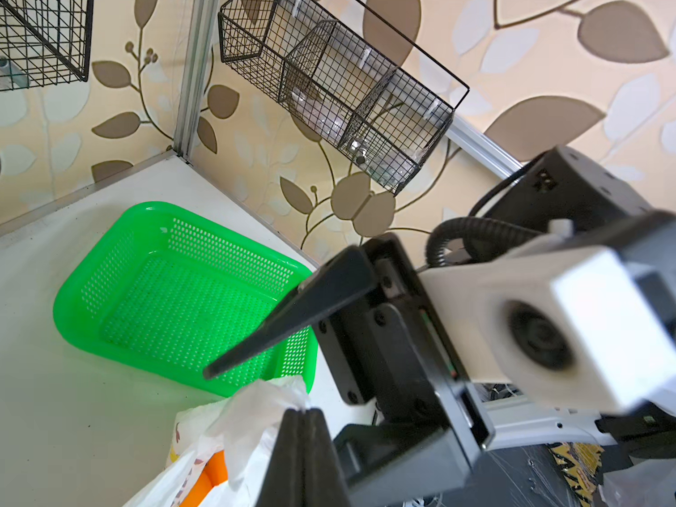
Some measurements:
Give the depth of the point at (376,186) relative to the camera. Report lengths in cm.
About 66.2 centimetres.
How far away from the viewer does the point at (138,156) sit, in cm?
About 64.5 centimetres.
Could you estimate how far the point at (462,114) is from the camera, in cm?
About 53.6 centimetres.
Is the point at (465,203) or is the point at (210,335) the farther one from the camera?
The point at (465,203).
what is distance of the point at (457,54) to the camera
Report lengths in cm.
About 49.6 centimetres.
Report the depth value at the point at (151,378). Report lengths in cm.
About 43.2 centimetres.
